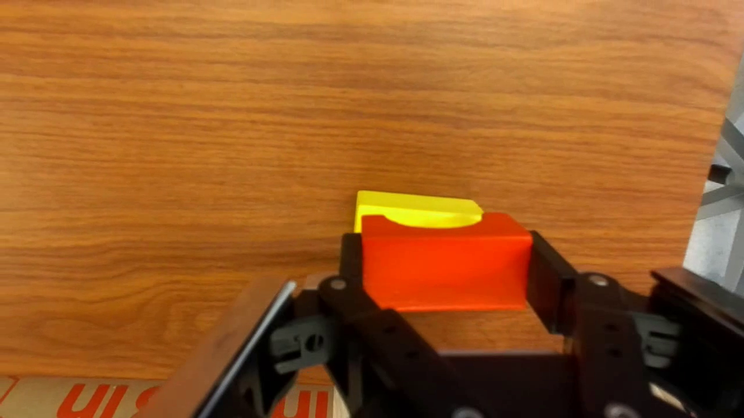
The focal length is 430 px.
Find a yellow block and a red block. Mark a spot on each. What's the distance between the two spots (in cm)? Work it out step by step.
Yellow block: pixel (409, 209), depth ≈ 19.7 cm
Red block: pixel (453, 269), depth ≈ 15.4 cm
Difference in the image plane ≈ 2.5 cm
Depth difference = 19.7 - 15.4 = 4.3 cm
Total distance = √(difference in the image plane² + depth difference²) = √(2.5² + 4.3²) = 5.0 cm
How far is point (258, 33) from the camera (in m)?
0.203
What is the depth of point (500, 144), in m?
0.220
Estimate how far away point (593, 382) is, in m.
0.076
